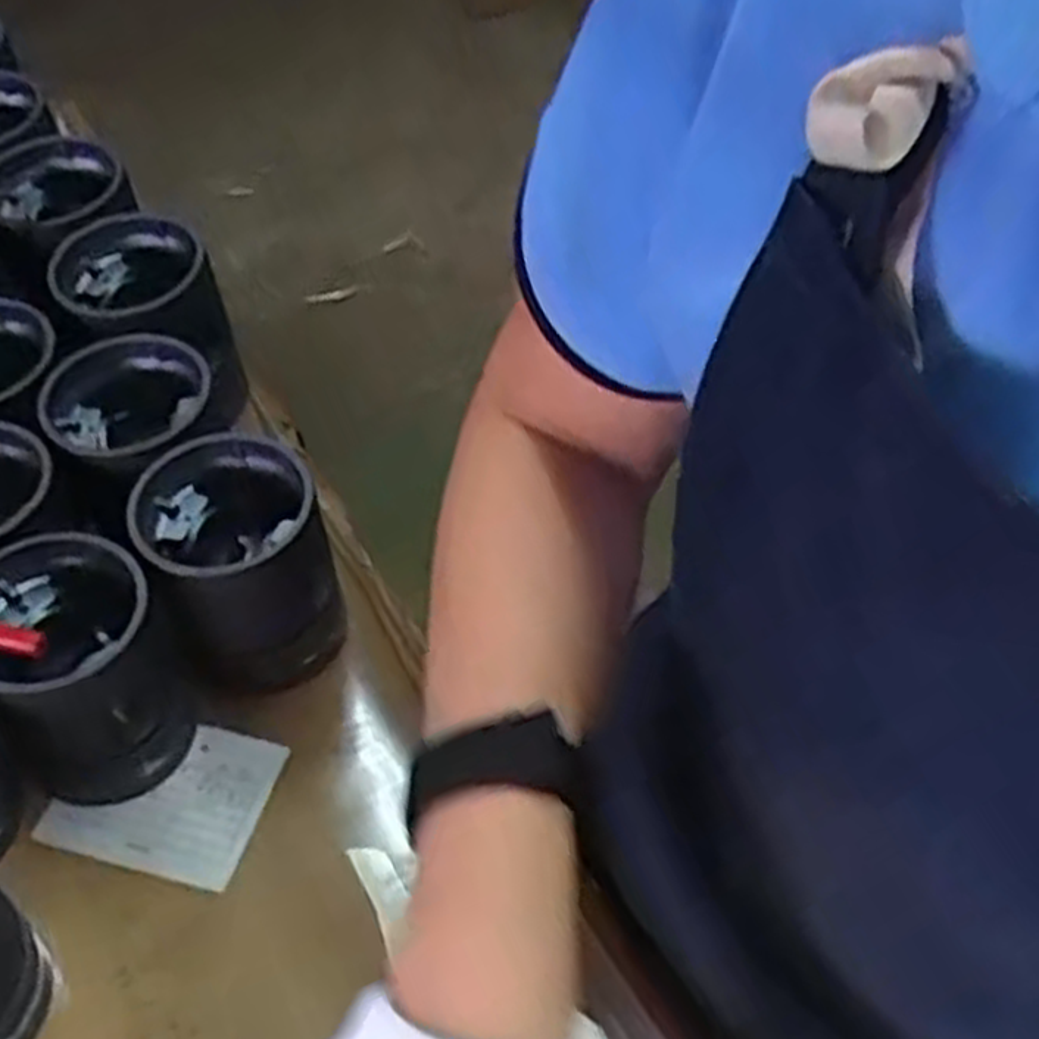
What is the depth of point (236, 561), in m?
0.549
